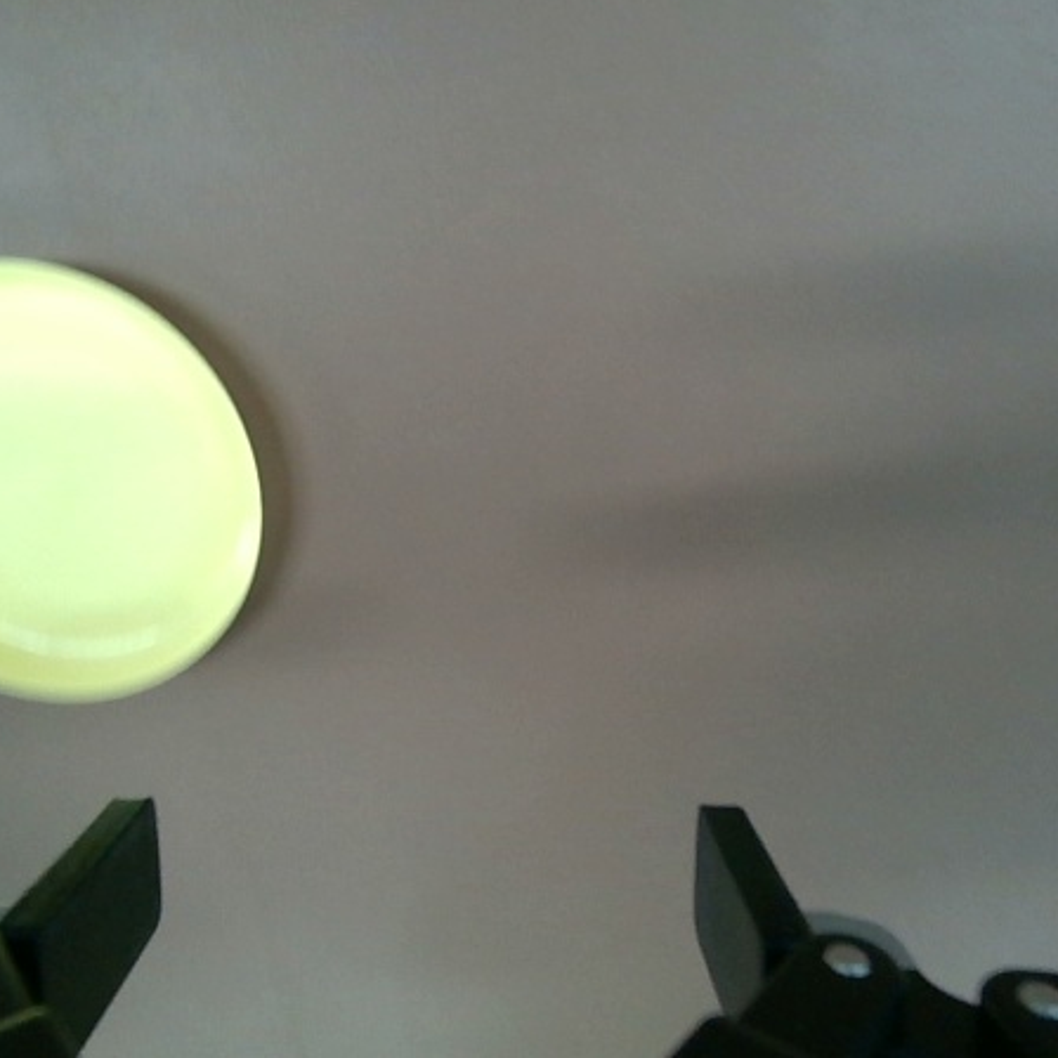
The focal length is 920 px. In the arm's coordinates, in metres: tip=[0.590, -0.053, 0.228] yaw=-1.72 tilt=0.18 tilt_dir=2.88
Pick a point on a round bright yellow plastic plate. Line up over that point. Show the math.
Round bright yellow plastic plate: pixel (31, 478)
Where the gripper would land: (476, 478)
Error right in the image ≈ -0.185 m
Error up in the image ≈ 0.004 m
Image right, in the arm's axes = (cos(yaw), sin(yaw)) = (cos(-1.72), sin(-1.72)) = (-0.149, -0.989)
Image up, in the arm's axes = (-sin(yaw), cos(yaw)) = (0.989, -0.149)
Move = error right * image right + error up * image up = -0.185 * (-0.149, -0.989) + 0.004 * (0.989, -0.149) = (0.032, 0.182) m
New position = tip + move = (0.590, -0.053) + (0.032, 0.182) = (0.622, 0.129) m
Distance to move = sqrt(0.032^2 + 0.182^2) = 0.185 m
Already lined up (within 0.02 m)? 0.185 >= 0.02, so no
